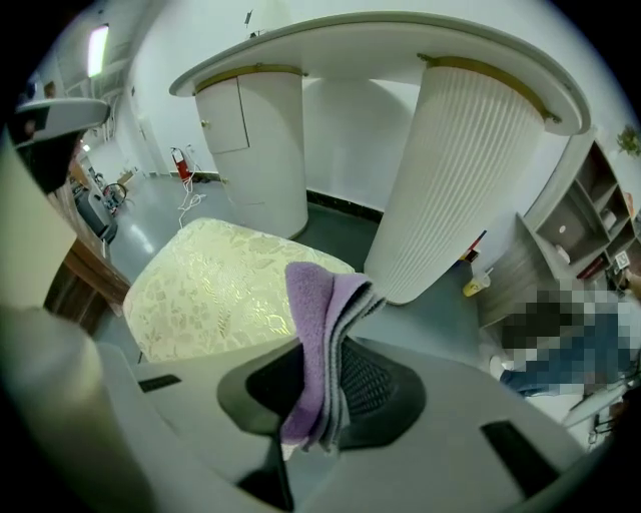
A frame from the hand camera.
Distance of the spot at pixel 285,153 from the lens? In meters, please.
around 0.476m

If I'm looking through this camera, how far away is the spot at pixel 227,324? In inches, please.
around 5.2in

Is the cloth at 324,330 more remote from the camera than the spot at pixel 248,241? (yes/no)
no

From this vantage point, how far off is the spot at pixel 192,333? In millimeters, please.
around 122mm

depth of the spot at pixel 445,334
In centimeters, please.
around 50.8cm

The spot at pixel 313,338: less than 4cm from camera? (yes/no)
no

